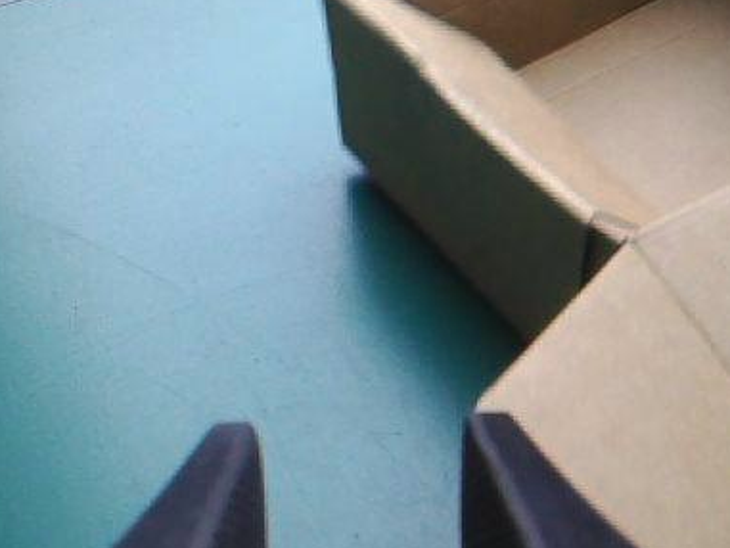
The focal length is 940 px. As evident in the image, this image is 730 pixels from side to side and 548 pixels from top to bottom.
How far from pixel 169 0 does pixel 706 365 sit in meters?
0.49

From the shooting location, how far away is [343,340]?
40.9 centimetres

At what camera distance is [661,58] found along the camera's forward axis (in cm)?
49.1

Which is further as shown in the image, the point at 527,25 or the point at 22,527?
the point at 527,25

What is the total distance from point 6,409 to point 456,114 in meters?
0.22

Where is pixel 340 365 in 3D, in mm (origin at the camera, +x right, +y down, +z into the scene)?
(-11, 38, 400)

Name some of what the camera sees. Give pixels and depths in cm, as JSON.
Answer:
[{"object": "box", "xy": [458, 173], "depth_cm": 37.2}, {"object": "teal-green cover", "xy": [35, 305], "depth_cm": 43.2}]

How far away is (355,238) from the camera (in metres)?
0.46

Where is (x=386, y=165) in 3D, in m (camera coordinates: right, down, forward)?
(0.010, -0.050, 0.432)

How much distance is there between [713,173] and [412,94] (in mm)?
152

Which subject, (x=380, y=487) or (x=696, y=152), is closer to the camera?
(x=380, y=487)

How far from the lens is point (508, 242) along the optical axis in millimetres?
363

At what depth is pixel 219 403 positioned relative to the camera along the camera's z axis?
0.39m

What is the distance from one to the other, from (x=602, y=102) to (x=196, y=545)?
42.4 centimetres

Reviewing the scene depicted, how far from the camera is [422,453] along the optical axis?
36.7cm

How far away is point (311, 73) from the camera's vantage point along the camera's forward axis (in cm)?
55.8

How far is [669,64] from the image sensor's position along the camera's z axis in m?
0.49
